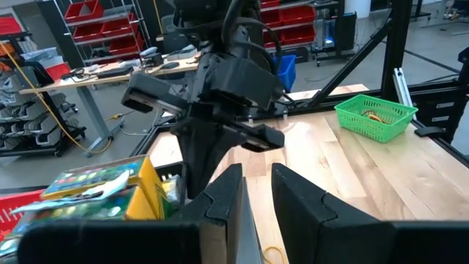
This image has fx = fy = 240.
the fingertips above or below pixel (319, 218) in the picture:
above
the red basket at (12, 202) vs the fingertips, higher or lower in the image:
lower
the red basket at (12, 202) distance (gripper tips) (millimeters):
281
